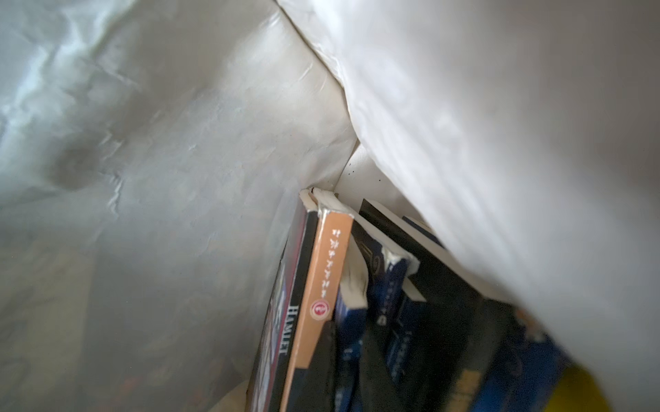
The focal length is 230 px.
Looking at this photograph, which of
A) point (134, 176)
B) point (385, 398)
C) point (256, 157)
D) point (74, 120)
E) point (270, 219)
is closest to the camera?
point (385, 398)

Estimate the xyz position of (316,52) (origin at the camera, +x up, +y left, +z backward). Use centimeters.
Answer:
(7.0, 1.2, -11.7)

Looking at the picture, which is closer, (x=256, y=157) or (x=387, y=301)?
(x=387, y=301)

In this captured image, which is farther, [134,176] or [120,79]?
[134,176]

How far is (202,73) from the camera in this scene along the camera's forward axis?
103 millimetres

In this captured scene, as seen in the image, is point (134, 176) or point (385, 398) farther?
point (134, 176)

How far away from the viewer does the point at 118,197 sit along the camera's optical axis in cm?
10.7

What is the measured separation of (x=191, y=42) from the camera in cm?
9.3

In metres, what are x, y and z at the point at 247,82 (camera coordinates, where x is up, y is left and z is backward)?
(0.054, 0.045, -0.113)

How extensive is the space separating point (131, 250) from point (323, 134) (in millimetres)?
119

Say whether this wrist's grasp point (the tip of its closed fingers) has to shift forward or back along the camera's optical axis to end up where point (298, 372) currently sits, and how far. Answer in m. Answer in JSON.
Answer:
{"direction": "back", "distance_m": 0.026}

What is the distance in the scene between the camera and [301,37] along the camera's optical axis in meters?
0.112

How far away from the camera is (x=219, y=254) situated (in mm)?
148

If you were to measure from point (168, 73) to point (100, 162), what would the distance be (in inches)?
1.81

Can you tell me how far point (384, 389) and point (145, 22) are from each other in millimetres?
132

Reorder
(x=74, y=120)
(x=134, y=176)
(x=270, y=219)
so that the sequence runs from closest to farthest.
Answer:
(x=74, y=120)
(x=134, y=176)
(x=270, y=219)

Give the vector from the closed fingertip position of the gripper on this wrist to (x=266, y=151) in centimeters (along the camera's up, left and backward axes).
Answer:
(7.8, 4.4, -4.4)

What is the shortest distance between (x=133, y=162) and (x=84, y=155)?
0.050ft

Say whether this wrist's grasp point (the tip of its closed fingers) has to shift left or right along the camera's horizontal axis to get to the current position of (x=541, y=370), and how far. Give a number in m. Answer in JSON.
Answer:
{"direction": "right", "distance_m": 0.063}

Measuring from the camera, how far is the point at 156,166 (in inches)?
4.41

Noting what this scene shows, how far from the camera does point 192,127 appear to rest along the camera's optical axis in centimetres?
11.3

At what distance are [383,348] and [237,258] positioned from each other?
0.365ft

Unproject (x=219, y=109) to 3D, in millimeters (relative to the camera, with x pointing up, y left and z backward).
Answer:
(43, 60, -115)

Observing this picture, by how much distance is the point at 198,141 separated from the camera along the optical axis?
118 mm

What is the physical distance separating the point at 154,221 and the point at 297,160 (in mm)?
84

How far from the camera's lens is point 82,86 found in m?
0.078

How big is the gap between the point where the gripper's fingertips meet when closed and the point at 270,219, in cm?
8.8
